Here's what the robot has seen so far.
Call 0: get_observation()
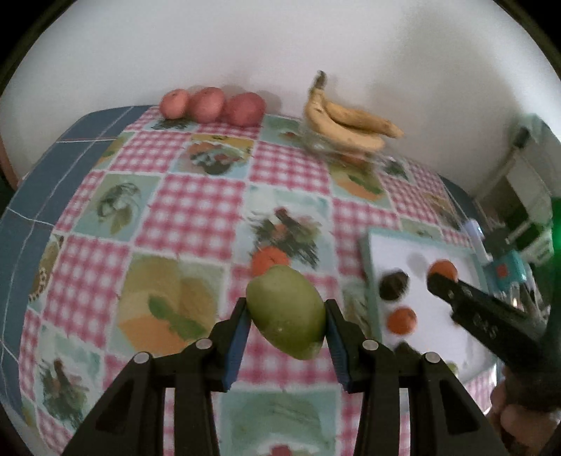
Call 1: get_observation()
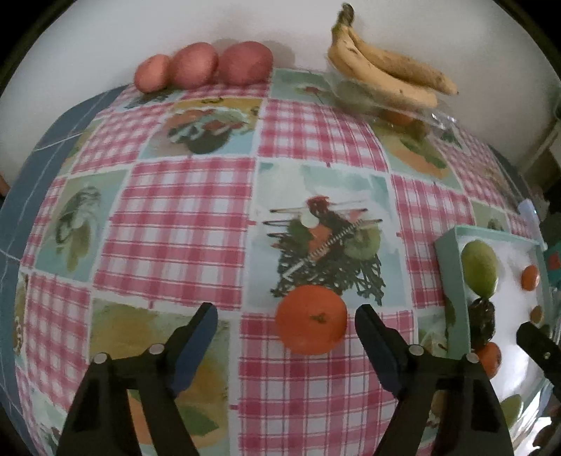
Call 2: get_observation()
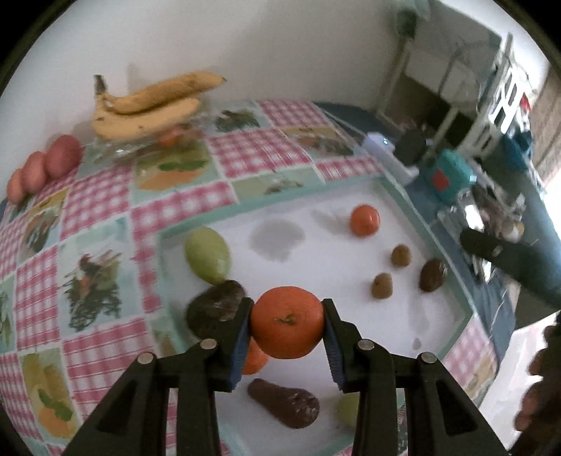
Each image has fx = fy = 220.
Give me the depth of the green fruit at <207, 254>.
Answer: 16.4 centimeters, roughly.
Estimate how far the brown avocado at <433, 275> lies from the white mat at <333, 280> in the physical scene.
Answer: My estimate is 12.5 centimeters.
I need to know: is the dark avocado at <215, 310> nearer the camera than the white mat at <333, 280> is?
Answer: Yes
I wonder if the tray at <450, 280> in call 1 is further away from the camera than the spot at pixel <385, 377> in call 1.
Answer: Yes
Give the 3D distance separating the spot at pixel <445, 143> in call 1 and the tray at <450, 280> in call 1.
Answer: Straight line: 26.4 centimeters.
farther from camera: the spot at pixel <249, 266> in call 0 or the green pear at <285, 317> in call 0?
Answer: The more distant is the spot at pixel <249, 266> in call 0.
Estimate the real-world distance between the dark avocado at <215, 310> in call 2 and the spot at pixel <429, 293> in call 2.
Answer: Close to 24.5 centimeters.
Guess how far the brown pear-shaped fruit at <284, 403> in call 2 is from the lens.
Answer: It's roughly 12.4 centimeters from the lens.
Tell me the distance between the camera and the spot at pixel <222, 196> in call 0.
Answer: About 27.4 centimeters from the camera.
